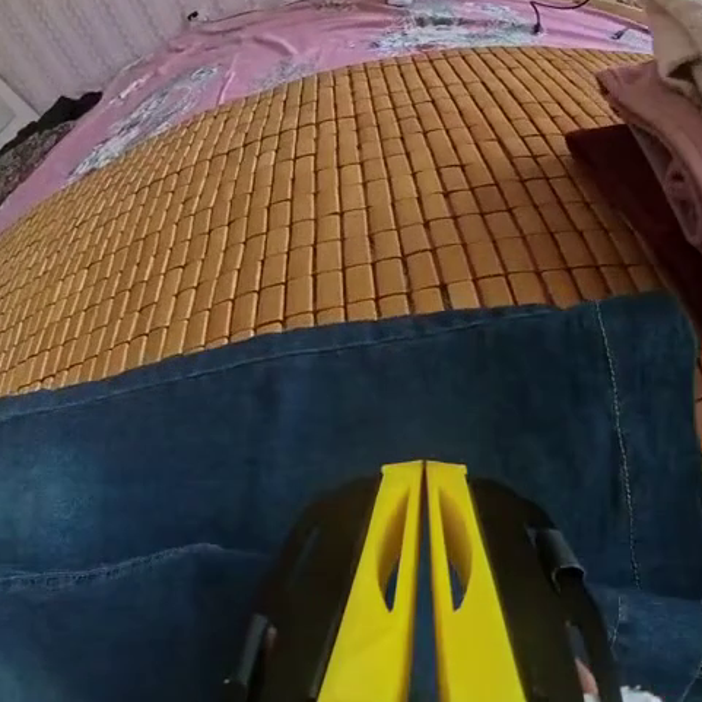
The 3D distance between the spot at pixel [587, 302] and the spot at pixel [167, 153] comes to 56.5 centimetres.
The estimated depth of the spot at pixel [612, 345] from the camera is 20.5 centimetres.
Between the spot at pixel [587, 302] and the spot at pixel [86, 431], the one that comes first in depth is the spot at pixel [587, 302].
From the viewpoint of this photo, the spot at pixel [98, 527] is 24.8 centimetres away.
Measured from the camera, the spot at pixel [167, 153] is 53.7 centimetres away.
